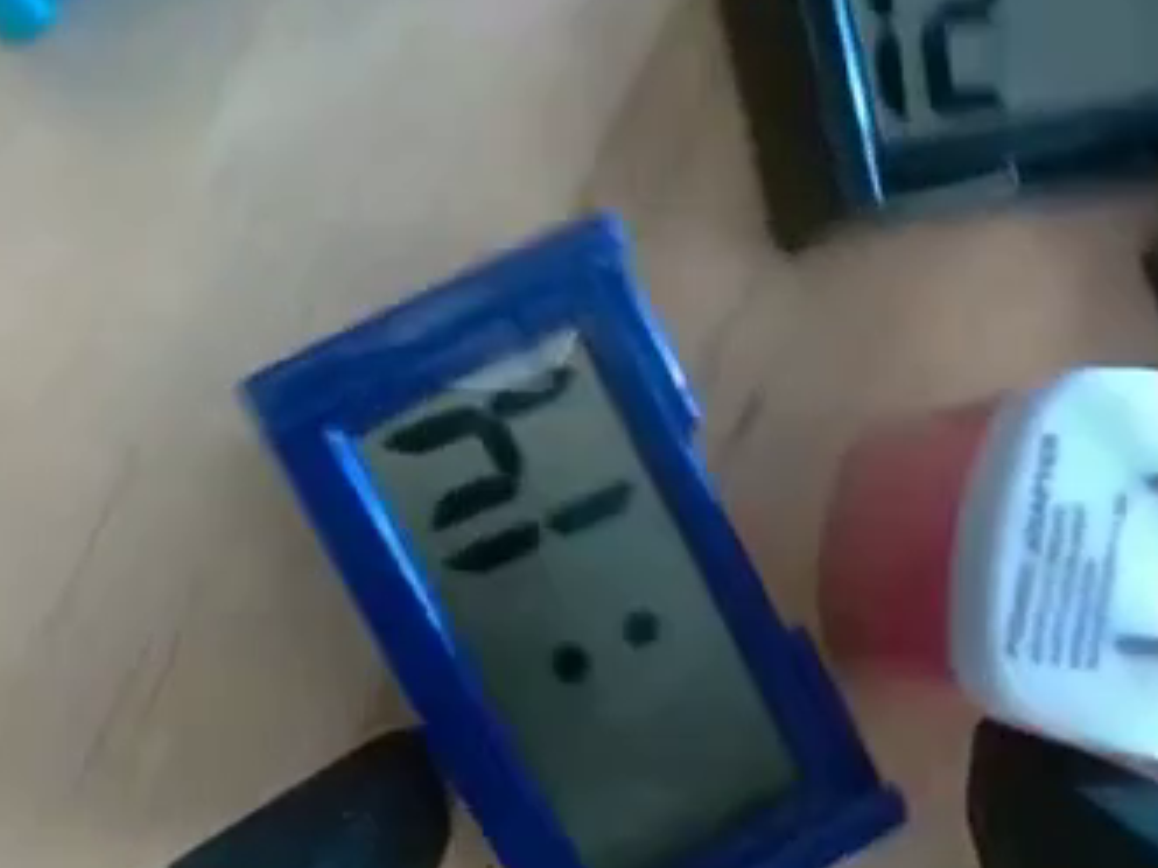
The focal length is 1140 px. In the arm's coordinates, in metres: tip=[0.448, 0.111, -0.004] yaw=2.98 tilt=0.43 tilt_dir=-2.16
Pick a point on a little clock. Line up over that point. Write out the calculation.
Little clock: pixel (575, 642)
Where the gripper would land: (727, 762)
Gap right in the image ≈ -0.016 m
Gap up in the image ≈ 0.013 m
Image right, in the arm's axes = (cos(yaw), sin(yaw)) = (cos(2.98), sin(2.98)) = (-0.987, 0.161)
Image up, in the arm's axes = (-sin(yaw), cos(yaw)) = (-0.161, -0.987)
Move = gap right × image right + gap up × image up = -0.016 × (-0.987, 0.161) + 0.013 × (-0.161, -0.987) = (0.014, -0.015) m
Target = tip + move = (0.448, 0.111) + (0.014, -0.015) = (0.462, 0.096) m
Distance to move = √(0.014² + (-0.015)²) = 0.021 m
Lined up before the move (within 0.02 m)? 0.021 ≥ 0.02, so no
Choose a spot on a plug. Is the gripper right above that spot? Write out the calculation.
Plug: pixel (1103, 572)
Where the gripper would land: (727, 762)
Gap right in the image ≈ 0.019 m
Gap up in the image ≈ 0.017 m
Image right, in the arm's axes = (cos(yaw), sin(yaw)) = (cos(2.98), sin(2.98)) = (-0.987, 0.161)
Image up, in the arm's axes = (-sin(yaw), cos(yaw)) = (-0.161, -0.987)
Move = gap right × image right + gap up × image up = 0.019 × (-0.987, 0.161) + 0.017 × (-0.161, -0.987) = (-0.021, -0.014) m
Target = tip + move = (0.448, 0.111) + (-0.021, -0.014) = (0.427, 0.097) m
Distance to move = √((-0.021)² + (-0.014)²) = 0.025 m
Lined up (within 0.02 m)? 0.025 ≥ 0.02, so no
